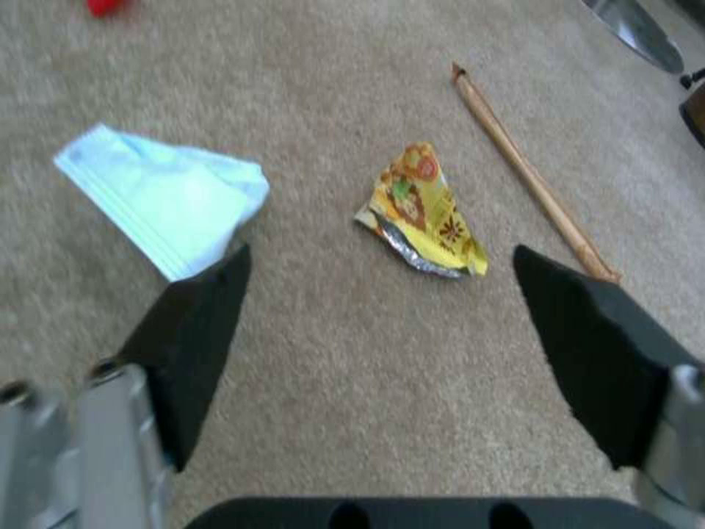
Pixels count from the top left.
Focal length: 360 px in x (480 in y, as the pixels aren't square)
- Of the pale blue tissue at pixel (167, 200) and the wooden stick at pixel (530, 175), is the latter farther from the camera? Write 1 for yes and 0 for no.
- 1
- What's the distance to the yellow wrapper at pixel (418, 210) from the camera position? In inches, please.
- 12.2in.
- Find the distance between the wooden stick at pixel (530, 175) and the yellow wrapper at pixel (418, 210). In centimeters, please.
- 18.7cm.
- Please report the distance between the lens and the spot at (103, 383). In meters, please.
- 0.071m.
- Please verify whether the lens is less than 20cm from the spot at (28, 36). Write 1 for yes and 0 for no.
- 0
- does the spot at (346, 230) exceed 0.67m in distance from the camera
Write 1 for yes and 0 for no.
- 0
